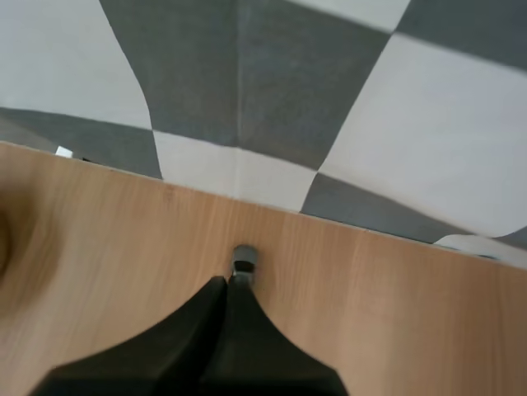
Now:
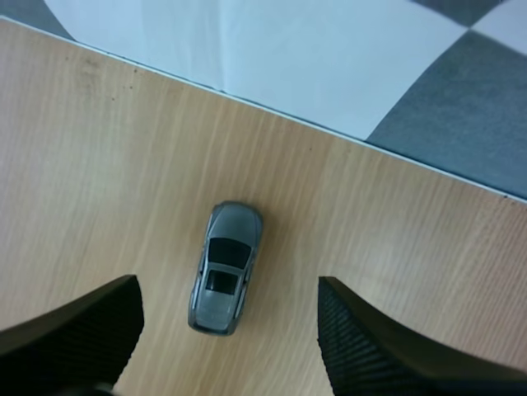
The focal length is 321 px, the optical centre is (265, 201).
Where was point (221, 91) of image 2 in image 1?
[232, 196]
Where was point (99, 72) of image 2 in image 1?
[174, 192]
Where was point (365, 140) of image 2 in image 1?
[299, 212]
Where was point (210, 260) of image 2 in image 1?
[236, 270]
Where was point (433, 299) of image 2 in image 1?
[344, 283]
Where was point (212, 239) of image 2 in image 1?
[235, 261]
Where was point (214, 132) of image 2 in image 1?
[230, 214]
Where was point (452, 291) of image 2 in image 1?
[352, 278]
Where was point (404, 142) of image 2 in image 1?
[315, 210]
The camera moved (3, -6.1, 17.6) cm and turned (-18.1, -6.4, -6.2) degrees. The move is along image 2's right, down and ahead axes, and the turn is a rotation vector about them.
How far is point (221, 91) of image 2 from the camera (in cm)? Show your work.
Same point in image 1: (232, 196)
Lens distortion: small
Without the rotation = (232, 196) rotated by (18.1, 6.4, 6.2) degrees = (274, 89)
Disparity in x = 274 - 221 = 53 px
Pixels from centre = 274 - 265 = 9 px
Depth = (focal length * move right - pixels from centre * move ahead) / disparity = (321 * 3 - 9 * 17.6) / 53 = (963 - 158.4) / 53 = 804.6 / 53 = 15.2 cm
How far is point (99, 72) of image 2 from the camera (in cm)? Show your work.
Same point in image 1: (174, 192)
Lens distortion: small
Without the rotation = (174, 192) rotated by (18.1, 6.4, 6.2) degrees = (215, 79)
Disparity in x = 215 - 99 = 116 px
Pixels from centre = 215 - 265 = -50 px
Depth = (focal length * move right - pixels from centre * move ahead) / disparity = (321 * 3 - (-50) * 17.6) / 116 = (963 - (-880)) / 116 = 1843 / 116 = 15.9 cm
